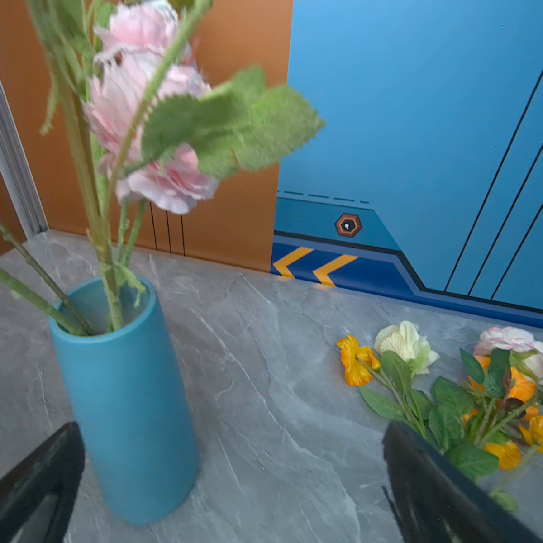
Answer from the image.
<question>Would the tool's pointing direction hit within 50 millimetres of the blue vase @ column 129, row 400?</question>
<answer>Nope</answer>
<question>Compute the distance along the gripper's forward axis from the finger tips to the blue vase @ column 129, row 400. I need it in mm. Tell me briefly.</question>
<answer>Roughly 85 millimetres ahead of the tips.</answer>
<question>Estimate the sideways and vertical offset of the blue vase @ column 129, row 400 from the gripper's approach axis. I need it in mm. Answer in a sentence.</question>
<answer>Move 69 millimetres to the left and 84 millimetres down.</answer>
